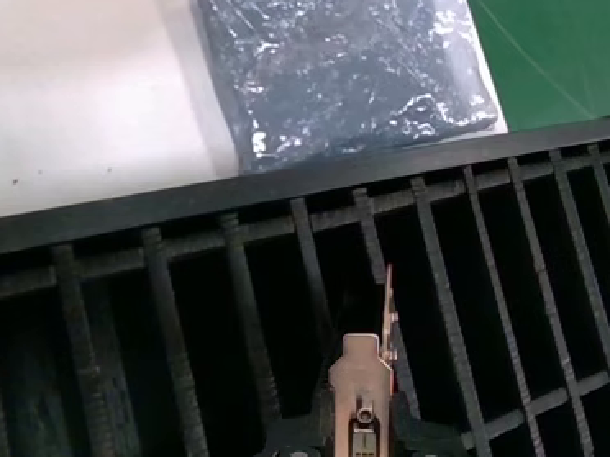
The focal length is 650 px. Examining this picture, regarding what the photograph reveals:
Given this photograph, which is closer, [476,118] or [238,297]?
[238,297]

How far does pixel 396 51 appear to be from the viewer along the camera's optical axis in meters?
0.505

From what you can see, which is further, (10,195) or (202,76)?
(202,76)

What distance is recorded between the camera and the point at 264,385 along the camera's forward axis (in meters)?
0.332

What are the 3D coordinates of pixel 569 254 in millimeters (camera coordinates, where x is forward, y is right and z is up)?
(420, 175, -17)

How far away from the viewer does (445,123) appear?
51.1 cm

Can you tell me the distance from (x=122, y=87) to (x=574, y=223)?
0.316 meters

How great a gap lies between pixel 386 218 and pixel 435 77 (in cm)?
19.2

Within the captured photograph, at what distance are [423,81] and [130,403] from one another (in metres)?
0.320

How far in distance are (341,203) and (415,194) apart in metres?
0.046

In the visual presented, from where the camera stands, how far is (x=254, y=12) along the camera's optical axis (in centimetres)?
46.6

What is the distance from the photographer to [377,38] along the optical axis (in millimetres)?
501

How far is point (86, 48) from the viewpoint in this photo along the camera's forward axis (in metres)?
0.424

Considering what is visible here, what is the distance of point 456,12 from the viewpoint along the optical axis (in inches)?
21.69

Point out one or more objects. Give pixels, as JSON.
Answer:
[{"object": "graphics card", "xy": [366, 407]}]

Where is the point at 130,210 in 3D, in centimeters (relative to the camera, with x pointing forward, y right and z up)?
(29.3, -7.9, 0.9)

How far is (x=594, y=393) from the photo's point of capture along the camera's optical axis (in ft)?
1.383

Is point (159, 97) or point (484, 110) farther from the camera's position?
point (484, 110)
